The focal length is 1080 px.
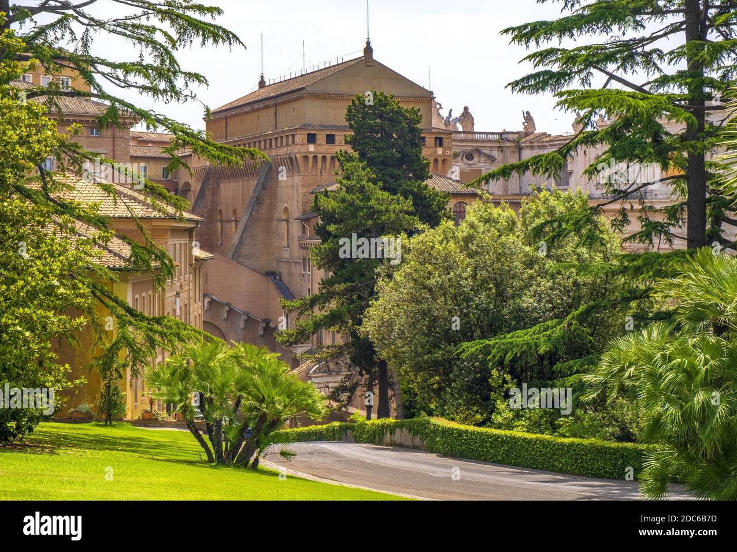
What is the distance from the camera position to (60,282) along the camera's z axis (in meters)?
20.7

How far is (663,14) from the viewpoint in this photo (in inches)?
986

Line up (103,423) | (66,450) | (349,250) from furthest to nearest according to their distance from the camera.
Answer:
(349,250) → (103,423) → (66,450)

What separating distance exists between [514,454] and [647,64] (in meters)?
11.1

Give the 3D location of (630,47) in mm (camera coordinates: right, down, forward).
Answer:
(6112, -5336, 25289)

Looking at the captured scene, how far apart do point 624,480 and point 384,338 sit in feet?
51.2

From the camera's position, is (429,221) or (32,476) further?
(429,221)

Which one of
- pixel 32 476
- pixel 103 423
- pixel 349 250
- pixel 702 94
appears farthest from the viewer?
pixel 349 250

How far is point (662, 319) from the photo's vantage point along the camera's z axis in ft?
81.5

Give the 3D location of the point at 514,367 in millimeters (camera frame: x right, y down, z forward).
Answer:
(4654, 2927, 34619)

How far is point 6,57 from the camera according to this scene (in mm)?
22541

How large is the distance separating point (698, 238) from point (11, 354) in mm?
14986

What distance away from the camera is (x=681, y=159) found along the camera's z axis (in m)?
23.9

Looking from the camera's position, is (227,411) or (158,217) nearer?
(227,411)

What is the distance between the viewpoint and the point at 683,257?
2246 centimetres

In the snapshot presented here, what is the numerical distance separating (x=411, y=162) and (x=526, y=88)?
3311cm

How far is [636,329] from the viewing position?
2440cm

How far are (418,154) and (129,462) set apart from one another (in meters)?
41.9

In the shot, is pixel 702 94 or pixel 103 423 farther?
pixel 103 423

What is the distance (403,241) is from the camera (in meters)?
44.8

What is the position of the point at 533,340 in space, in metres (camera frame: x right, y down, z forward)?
(4.22, 1.64, 27.64)

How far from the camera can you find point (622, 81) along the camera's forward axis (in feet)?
81.6

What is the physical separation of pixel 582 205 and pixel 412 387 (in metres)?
9.21
